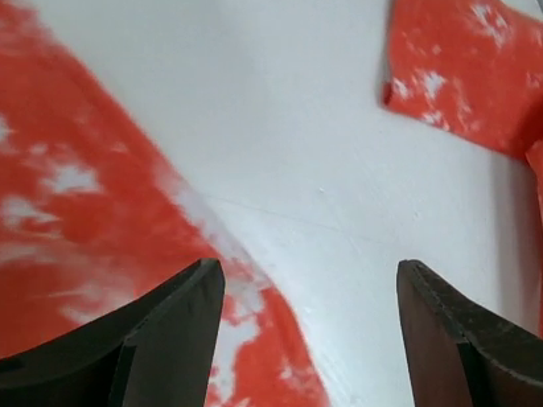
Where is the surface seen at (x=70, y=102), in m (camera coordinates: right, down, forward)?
(-0.091, -0.046, 0.246)

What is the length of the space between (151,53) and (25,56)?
6.1 centimetres

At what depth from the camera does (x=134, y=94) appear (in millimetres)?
269

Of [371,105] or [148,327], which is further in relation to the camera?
[371,105]

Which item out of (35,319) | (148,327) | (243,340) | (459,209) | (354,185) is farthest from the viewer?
(459,209)

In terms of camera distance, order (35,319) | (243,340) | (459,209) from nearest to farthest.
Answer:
(35,319) < (243,340) < (459,209)

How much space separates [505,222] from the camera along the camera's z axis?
40.1 cm

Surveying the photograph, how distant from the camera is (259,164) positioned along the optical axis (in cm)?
30.2

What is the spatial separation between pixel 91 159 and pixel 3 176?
1.44 inches

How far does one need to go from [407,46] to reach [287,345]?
222mm

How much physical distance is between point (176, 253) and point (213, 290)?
0.126 metres

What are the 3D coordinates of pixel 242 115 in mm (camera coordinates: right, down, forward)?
(-16, -50, 300)

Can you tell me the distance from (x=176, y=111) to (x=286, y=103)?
0.228 ft

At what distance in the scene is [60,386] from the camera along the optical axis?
0.064 m

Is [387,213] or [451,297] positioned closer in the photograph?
[451,297]

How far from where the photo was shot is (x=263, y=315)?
28.7cm

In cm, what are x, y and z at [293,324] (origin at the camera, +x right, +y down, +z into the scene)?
(1.4, 7.0, 30.0)

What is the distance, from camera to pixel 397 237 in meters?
0.347

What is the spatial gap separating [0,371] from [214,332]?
7.1cm

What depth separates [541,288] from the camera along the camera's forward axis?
41.5 cm

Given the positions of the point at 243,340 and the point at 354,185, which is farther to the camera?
the point at 354,185

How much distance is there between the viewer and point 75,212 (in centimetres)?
24.5

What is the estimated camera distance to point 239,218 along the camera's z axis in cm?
29.3
